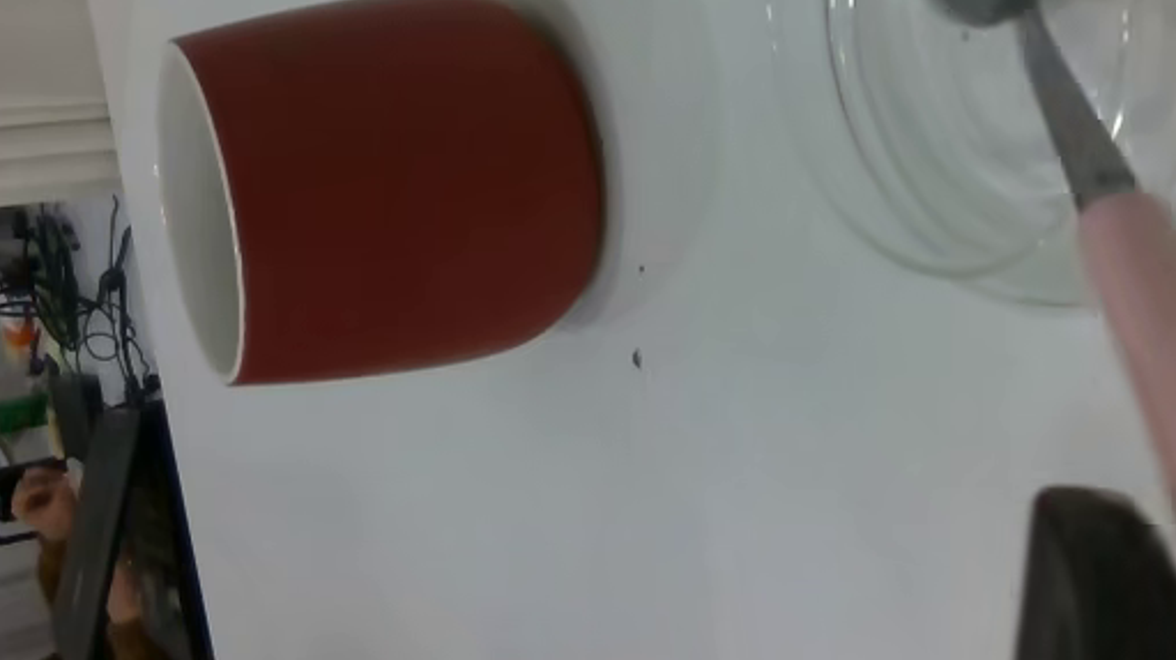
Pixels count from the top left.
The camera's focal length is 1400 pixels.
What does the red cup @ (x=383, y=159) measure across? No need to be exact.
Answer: Just about 0.11 metres.
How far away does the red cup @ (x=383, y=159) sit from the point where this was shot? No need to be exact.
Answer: 0.30 metres or so.
